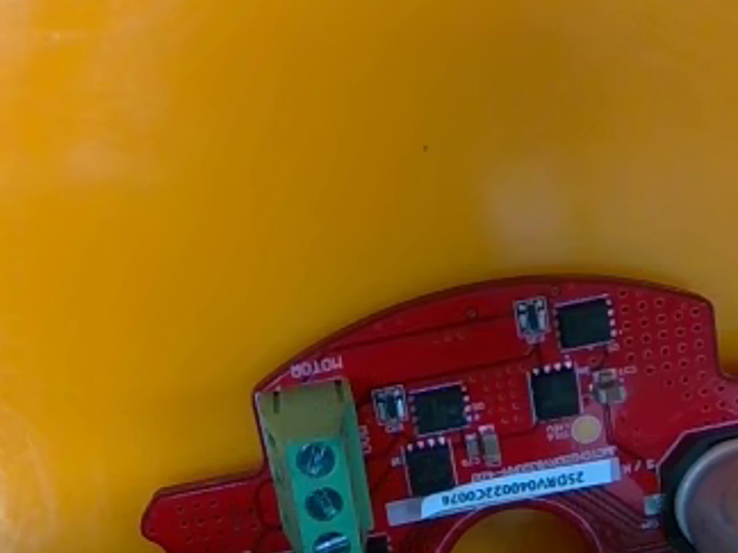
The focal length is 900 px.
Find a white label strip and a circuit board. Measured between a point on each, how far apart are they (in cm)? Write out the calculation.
White label strip: pixel (534, 483), depth: about 11.0 cm
Circuit board: pixel (584, 401), depth: about 10.9 cm
Difference in the image plane: about 1.2 cm
Depth difference = 11.0 - 10.9 = 0.1 cm
Straight-line distance = sqrt(difference in the image plane^2 + depth difference^2) = sqrt(1.2^2 + 0.1^2) = 1.2 cm
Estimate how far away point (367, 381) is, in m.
0.11
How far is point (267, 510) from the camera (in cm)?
11.0
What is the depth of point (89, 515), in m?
0.11
